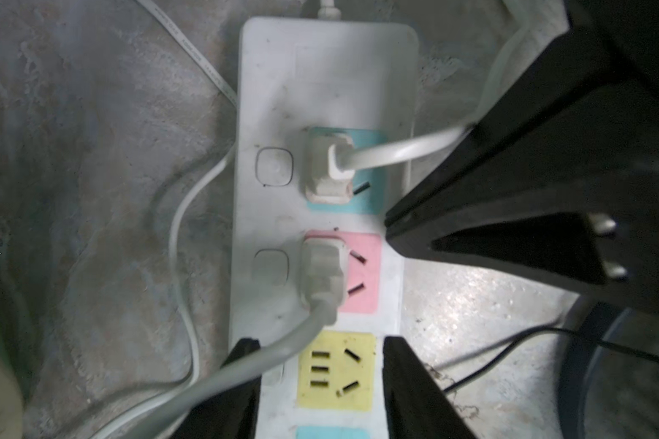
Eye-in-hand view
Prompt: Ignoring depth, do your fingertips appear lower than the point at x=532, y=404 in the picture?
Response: No.

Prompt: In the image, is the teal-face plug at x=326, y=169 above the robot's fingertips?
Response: Yes.

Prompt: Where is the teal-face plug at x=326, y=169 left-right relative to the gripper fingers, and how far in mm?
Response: Roughly 2 mm to the right for the teal-face plug at x=326, y=169.

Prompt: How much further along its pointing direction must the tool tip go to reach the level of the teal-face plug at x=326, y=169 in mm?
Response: Still 34 mm.

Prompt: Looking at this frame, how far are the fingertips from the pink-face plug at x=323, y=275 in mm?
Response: About 24 mm.

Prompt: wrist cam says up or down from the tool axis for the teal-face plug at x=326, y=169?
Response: Up in the wrist-cam view.

